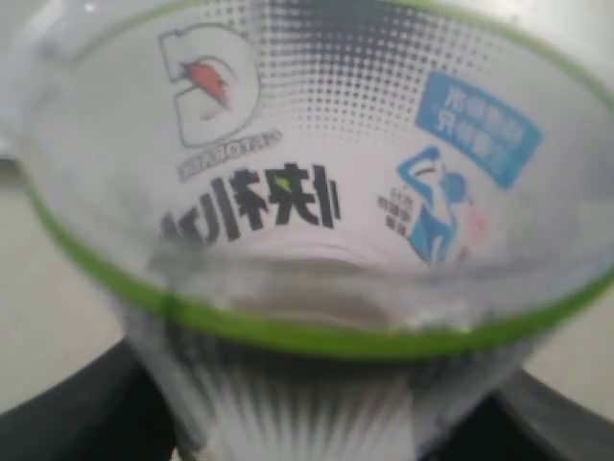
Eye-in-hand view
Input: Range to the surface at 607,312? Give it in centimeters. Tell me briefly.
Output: The distance between the lens and the surface at 607,312 is 19.5 cm.
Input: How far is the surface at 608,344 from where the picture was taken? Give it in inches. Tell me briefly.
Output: The distance from the camera to the surface at 608,344 is 7.4 in.
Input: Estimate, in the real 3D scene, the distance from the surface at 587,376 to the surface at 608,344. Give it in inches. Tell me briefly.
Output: distance from the surface at 587,376 to the surface at 608,344 is roughly 0.7 in
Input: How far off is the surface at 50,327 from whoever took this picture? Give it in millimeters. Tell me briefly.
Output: In this image, the depth of the surface at 50,327 is roughly 204 mm.
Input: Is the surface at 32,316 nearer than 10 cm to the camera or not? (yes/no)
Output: No.
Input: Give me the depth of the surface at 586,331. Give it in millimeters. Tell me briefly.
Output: The camera is separated from the surface at 586,331 by 190 mm.
